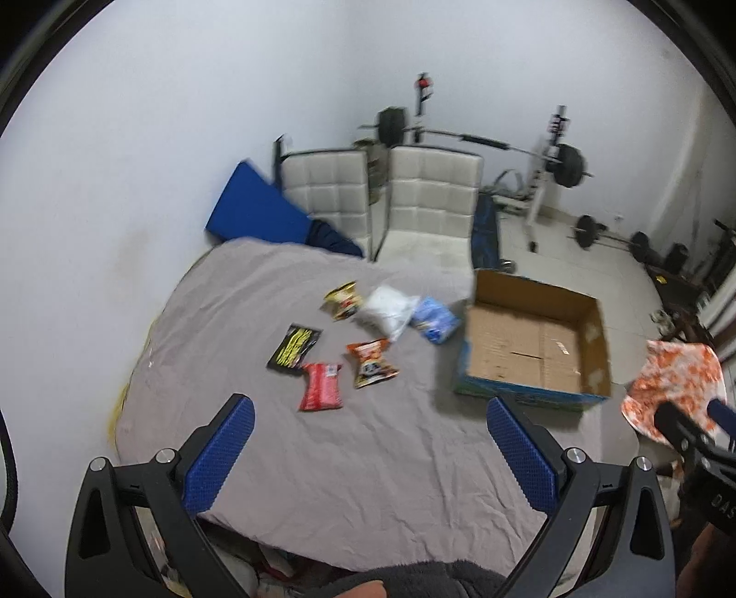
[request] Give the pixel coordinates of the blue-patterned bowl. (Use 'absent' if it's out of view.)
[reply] absent
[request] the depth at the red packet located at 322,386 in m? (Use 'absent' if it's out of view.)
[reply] 0.498m, roughly.
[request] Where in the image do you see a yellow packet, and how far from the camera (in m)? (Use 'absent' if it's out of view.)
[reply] 342,300, 0.607m
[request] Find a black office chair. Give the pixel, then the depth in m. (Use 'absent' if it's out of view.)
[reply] absent
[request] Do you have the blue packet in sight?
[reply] Yes.
